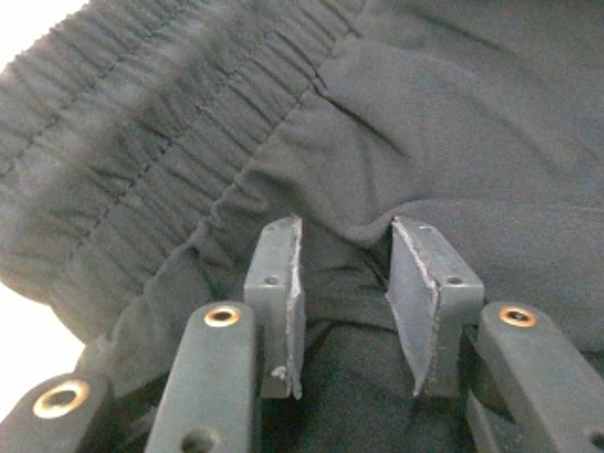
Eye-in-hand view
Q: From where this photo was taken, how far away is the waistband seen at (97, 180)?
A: approximately 9.7 centimeters
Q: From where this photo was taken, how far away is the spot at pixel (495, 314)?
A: approximately 6.7 centimeters
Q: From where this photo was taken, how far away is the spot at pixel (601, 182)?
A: approximately 13.3 centimeters
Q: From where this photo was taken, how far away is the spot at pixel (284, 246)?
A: approximately 8.7 centimeters
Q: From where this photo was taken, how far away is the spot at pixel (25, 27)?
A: approximately 17.1 centimeters
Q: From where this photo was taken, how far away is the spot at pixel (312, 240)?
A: approximately 11.2 centimeters
